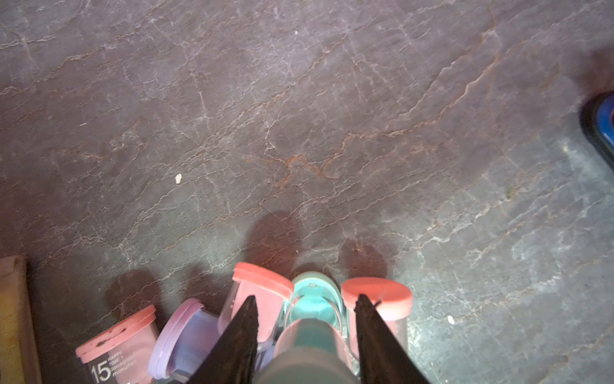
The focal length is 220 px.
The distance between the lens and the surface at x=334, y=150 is 0.172 m.
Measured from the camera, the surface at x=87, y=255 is 0.178 m away.
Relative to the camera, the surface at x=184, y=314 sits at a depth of 0.138 m.
